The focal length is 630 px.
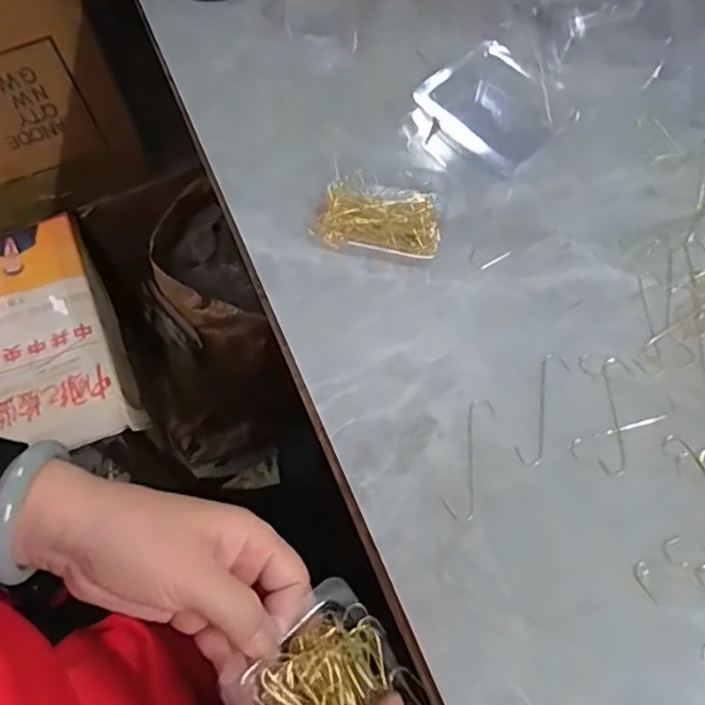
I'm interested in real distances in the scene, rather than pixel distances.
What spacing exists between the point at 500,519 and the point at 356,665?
3.78 inches

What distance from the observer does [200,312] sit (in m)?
0.693

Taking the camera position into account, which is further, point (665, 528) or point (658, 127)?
point (658, 127)

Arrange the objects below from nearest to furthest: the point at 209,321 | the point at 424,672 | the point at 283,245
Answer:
the point at 424,672 < the point at 283,245 < the point at 209,321

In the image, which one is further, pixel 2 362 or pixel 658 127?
pixel 2 362

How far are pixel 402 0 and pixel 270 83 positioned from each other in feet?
0.396

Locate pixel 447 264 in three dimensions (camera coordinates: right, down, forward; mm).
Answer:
(55, -52, 365)

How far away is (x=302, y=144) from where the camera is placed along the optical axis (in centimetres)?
40.4

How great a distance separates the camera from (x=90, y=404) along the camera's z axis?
0.621 meters

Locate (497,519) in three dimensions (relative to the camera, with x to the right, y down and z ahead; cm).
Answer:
(7.1, 8.1, 31.0)

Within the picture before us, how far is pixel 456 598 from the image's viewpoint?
0.973 ft

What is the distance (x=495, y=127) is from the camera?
39.9cm

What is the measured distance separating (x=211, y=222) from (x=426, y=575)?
580 millimetres

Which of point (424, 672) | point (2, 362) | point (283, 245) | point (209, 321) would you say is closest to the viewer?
point (424, 672)

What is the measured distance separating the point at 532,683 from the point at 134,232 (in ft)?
2.424

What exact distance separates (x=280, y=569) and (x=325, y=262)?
17.0 centimetres

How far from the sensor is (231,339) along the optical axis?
734 mm

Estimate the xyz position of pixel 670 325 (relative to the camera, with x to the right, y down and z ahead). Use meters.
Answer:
(0.176, -0.016, 0.347)

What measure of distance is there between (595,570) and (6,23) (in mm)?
634

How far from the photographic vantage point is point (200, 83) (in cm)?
42.0

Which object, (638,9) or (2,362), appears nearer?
(638,9)

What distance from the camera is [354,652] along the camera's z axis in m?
0.303

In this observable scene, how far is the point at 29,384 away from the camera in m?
0.624
